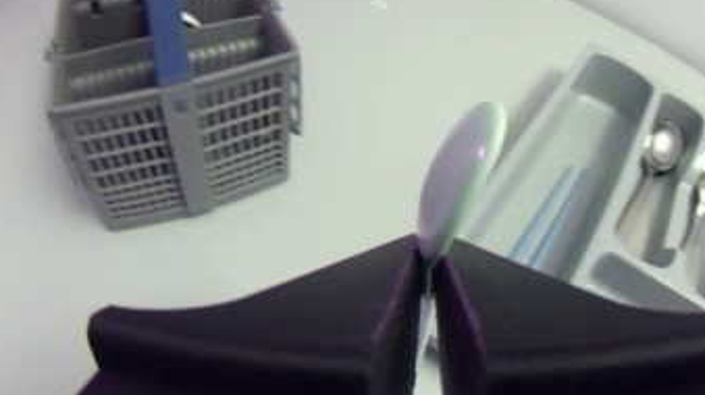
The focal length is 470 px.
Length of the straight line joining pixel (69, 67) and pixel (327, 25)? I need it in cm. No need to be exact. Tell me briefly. Going straight from pixel (69, 67) to pixel (327, 25) covers 30 cm.
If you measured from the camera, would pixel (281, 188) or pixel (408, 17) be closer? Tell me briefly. In the depth comparison of pixel (281, 188) and pixel (408, 17), the closer one is pixel (281, 188).
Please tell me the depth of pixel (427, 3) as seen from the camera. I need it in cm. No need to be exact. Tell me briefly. In this image, the depth of pixel (427, 3) is roughly 54 cm.
